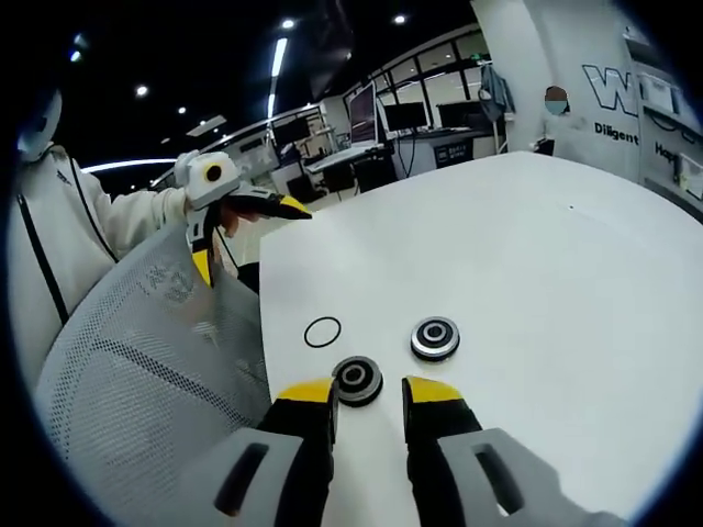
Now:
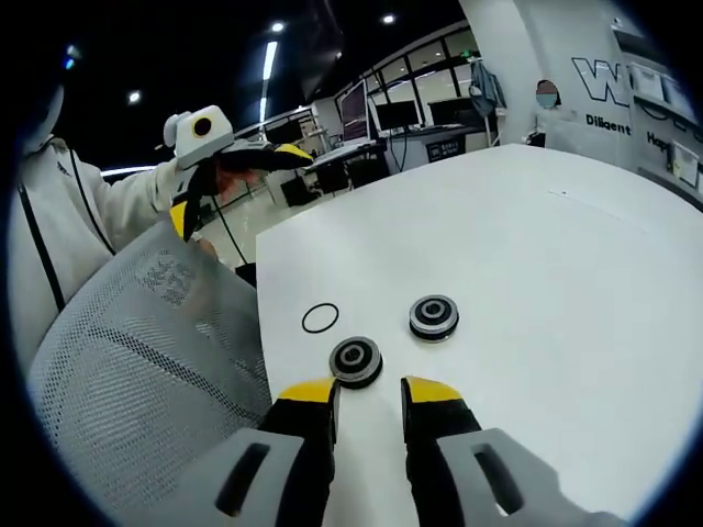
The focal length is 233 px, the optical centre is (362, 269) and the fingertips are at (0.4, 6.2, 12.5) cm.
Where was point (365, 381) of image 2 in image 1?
[365, 400]
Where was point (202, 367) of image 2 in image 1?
[206, 378]
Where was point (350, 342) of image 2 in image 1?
[352, 361]
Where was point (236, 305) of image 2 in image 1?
[239, 311]
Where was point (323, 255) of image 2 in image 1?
[327, 264]
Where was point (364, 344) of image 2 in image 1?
[365, 364]
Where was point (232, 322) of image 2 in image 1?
[234, 329]
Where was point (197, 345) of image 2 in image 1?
[200, 355]
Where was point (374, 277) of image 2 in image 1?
[377, 291]
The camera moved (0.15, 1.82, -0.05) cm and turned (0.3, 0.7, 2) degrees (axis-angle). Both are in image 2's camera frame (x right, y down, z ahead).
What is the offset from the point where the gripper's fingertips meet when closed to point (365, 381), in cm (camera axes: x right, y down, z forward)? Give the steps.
Match in image 1: (365, 400)
Lens distortion: too large to triangulate
Depth by eye ≈ 15.9 cm
Right of the camera ≈ 0.3 cm
Down from the camera ≈ 8.3 cm
Offset = (right, down, depth) - fingertips = (0.3, 8.3, 15.9) - (0.4, 6.2, 12.5) = (-0.1, 2.1, 3.4) cm
Would the fingertips close on that exact spot? no
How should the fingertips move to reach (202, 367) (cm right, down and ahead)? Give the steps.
Match in image 1: (206, 378)
Lens distortion: too large to triangulate
Depth by eye ≈ 16.9 cm
Right of the camera ≈ -15.2 cm
Down from the camera ≈ 9.3 cm
Offset = (right, down, depth) - fingertips = (-15.2, 9.3, 16.9) - (0.4, 6.2, 12.5) = (-15.6, 3.1, 4.4) cm
Would the fingertips close on that exact spot? no
